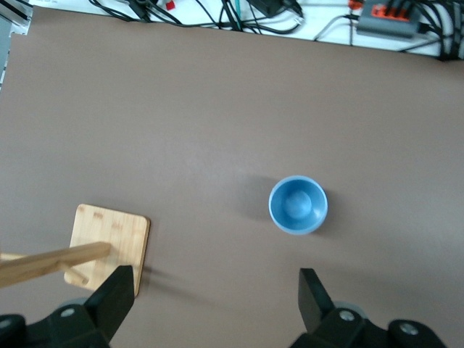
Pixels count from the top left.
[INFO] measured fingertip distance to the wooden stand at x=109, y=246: 44.8 centimeters
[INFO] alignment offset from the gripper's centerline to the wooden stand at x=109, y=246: 23.1 centimeters left, 10.4 centimeters down
